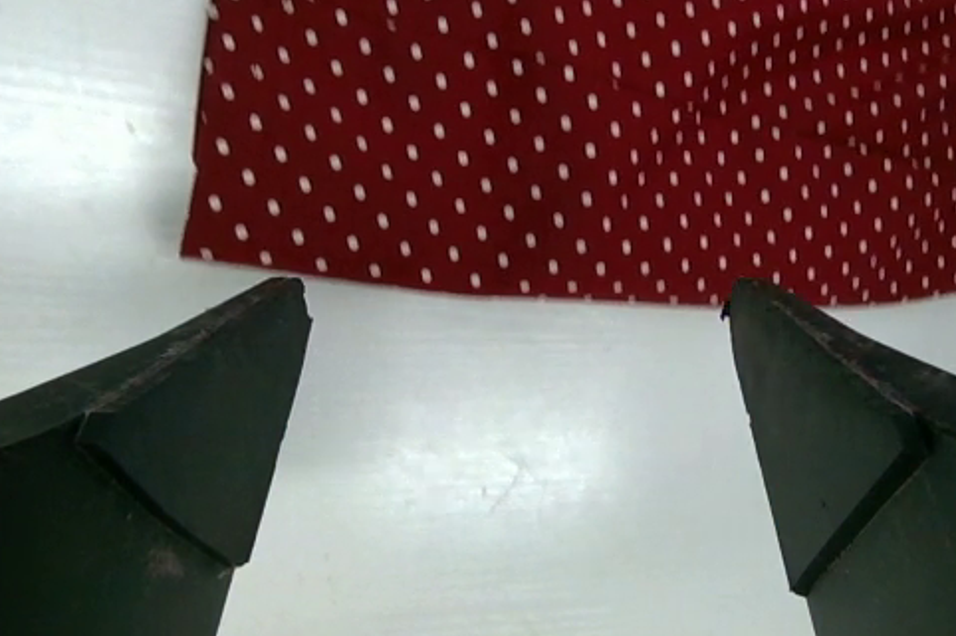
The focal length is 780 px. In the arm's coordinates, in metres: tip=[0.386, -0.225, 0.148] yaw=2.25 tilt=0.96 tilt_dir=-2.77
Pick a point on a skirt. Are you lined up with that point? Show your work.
Skirt: pixel (641, 20)
Spot straight below the gripper: (383, 260)
Gap right in the picture: about 0.098 m
Gap up in the picture: about 0.091 m
Picture right, in the arm's axes = (cos(yaw), sin(yaw)) = (cos(2.25), sin(2.25)) = (-0.628, 0.778)
Picture up, in the arm's axes = (-sin(yaw), cos(yaw)) = (-0.778, -0.628)
Move = gap right * picture right + gap up * picture up = 0.098 * (-0.628, 0.778) + 0.091 * (-0.778, -0.628) = (-0.132, 0.019) m
New position = tip + move = (0.386, -0.225) + (-0.132, 0.019) = (0.254, -0.206) m
Distance to move = sqrt((-0.132)^2 + 0.019^2) = 0.133 m
Lined up (within 0.02 m)? 0.133 >= 0.02, so no
